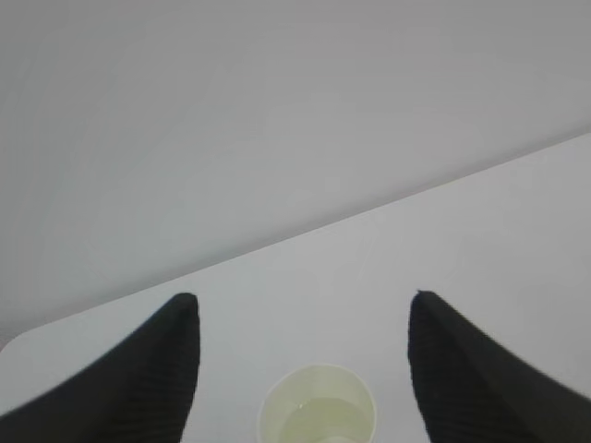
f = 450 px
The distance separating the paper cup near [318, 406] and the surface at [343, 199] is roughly 33 cm.
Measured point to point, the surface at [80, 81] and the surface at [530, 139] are 57 cm apart.
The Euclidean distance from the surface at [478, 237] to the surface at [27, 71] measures 48 cm.
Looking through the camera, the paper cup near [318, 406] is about 31 cm away.
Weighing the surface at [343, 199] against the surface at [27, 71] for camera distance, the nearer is the surface at [27, 71].
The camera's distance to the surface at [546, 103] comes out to 61 cm.
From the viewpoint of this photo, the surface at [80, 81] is 43 cm away.
